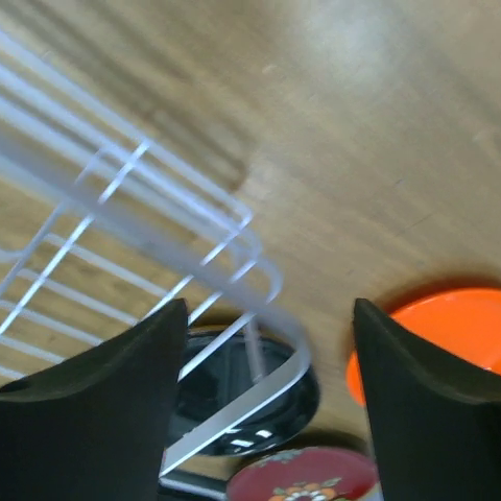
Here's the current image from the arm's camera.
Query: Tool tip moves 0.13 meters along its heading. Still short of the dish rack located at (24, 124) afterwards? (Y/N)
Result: N
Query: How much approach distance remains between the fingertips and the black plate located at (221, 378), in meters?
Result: Approximately 0.044 meters.
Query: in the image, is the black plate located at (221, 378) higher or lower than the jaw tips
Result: The black plate located at (221, 378) is lower in the image.
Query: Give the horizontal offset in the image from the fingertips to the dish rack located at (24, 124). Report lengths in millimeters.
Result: 120 millimeters left, roughly.
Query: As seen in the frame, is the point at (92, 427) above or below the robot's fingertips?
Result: The point at (92, 427) appears below the robot's fingertips in the frame.
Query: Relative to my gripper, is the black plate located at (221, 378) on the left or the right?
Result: Left.
